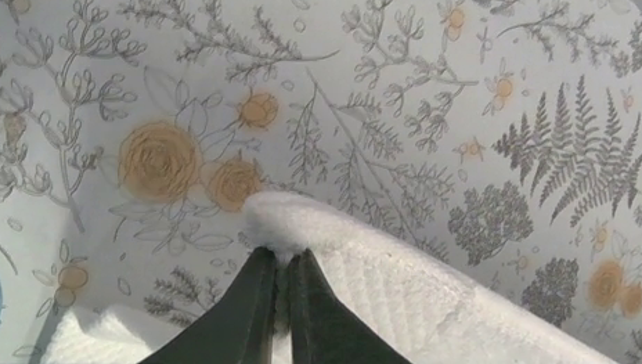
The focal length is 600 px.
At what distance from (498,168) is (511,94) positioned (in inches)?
1.87

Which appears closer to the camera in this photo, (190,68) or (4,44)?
(4,44)

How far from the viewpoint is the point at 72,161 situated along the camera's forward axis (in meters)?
0.26

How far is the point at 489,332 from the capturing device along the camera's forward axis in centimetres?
16.7

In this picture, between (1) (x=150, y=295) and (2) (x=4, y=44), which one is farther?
(1) (x=150, y=295)

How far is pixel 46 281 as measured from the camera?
263 mm

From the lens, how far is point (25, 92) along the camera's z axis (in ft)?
0.81

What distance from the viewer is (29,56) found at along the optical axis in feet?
0.80

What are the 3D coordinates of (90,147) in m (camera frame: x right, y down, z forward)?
(-0.104, -0.016, 0.263)

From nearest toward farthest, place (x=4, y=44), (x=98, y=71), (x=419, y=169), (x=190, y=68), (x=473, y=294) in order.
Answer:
(x=473, y=294), (x=4, y=44), (x=98, y=71), (x=190, y=68), (x=419, y=169)

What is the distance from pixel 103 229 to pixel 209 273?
0.195ft

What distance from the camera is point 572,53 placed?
1.330 ft

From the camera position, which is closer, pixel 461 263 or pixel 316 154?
pixel 316 154

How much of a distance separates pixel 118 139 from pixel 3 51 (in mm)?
60

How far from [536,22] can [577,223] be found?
0.494 feet

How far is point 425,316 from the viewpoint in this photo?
0.16 meters

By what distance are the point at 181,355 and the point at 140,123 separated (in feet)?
0.69

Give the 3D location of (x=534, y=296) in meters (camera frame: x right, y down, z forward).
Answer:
(0.151, 0.082, 0.430)

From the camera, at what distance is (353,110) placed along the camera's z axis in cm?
32.8

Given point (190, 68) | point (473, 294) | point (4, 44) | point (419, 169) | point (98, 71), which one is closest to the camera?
point (473, 294)

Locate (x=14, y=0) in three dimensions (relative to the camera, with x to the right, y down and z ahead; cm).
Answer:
(-12.7, -7.5, 23.8)

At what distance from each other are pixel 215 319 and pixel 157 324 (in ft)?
0.70

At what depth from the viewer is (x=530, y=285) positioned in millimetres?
425
